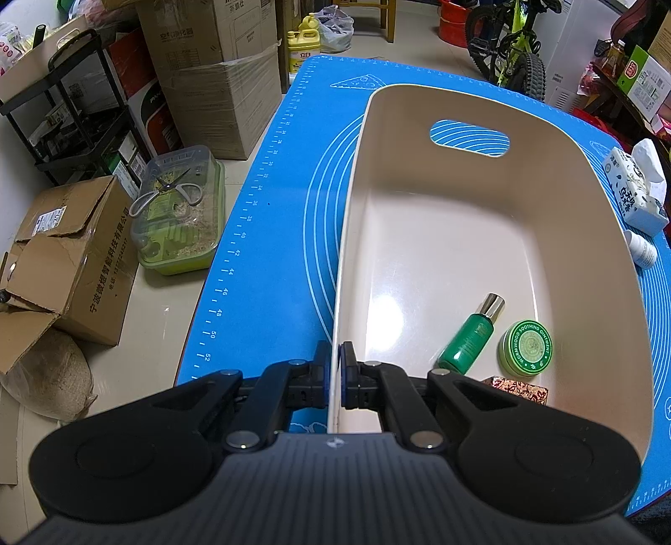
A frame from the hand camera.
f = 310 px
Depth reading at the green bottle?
21.9 cm

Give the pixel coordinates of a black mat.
I can't answer that: there isn't a black mat in the photo.

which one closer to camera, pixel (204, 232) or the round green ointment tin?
the round green ointment tin

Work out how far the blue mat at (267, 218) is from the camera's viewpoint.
29.6 cm

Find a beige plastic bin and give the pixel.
(420, 235)

